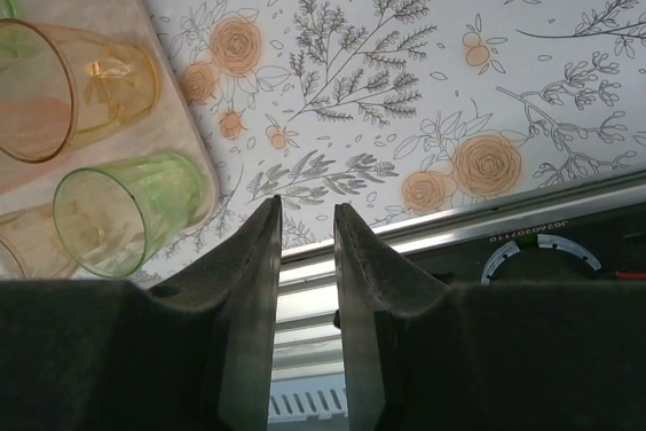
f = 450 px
Input: How far off are the gripper fingertips from the tray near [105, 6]? No need to be exact. Say it as you would aloud.
Output: Eleven inches
